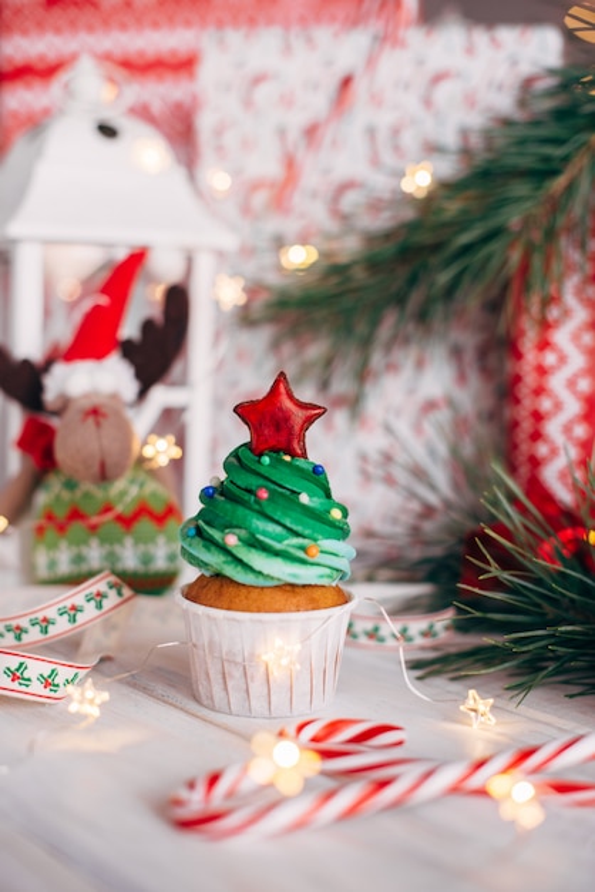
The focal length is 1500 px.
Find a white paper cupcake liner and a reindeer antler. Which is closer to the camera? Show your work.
White paper cupcake liner: pixel (265, 659), depth ≈ 56.0 cm
Reindeer antler: pixel (158, 341), depth ≈ 75.0 cm
Comparison: 56.0 < 75.0
Closer: white paper cupcake liner
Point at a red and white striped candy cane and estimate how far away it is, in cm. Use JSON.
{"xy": [313, 735], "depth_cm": 53.2}
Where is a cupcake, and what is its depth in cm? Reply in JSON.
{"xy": [268, 569], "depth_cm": 55.4}
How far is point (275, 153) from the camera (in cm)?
82.9
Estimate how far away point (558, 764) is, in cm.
50.8
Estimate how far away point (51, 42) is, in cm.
92.7
